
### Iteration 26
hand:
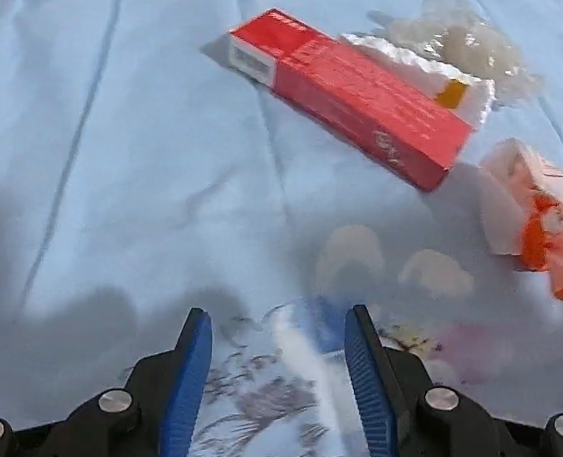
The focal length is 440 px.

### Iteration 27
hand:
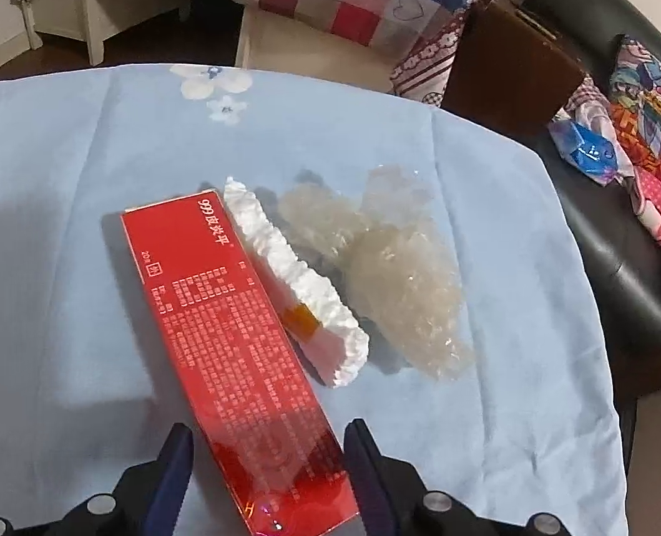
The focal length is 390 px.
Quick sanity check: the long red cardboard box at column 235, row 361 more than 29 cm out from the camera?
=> No
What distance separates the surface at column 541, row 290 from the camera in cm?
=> 22.5 cm
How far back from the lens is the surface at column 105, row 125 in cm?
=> 17.7 cm
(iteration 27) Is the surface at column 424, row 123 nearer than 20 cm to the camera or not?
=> No
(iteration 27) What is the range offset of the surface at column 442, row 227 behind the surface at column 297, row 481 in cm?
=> 11.0 cm
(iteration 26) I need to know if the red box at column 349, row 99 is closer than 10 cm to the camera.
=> No
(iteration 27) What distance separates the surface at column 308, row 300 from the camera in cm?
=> 13.6 cm
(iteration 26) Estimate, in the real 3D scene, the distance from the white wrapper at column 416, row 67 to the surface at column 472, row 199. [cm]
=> 7.9 cm
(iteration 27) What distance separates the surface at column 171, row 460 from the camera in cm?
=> 8.3 cm
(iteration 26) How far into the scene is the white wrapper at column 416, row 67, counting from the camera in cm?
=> 22.3 cm
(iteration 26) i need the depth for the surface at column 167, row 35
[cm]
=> 24.9 cm
